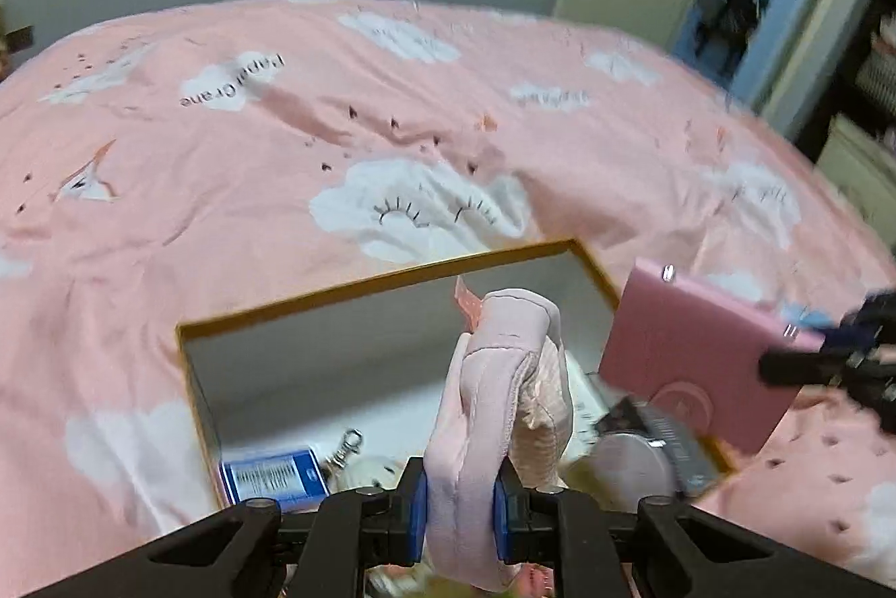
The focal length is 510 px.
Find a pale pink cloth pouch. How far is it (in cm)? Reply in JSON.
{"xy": [506, 403], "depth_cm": 13.6}
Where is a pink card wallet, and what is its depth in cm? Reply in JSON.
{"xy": [686, 345], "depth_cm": 22.0}
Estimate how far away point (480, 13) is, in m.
1.096
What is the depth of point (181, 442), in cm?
30.7
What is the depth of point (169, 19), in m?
0.721
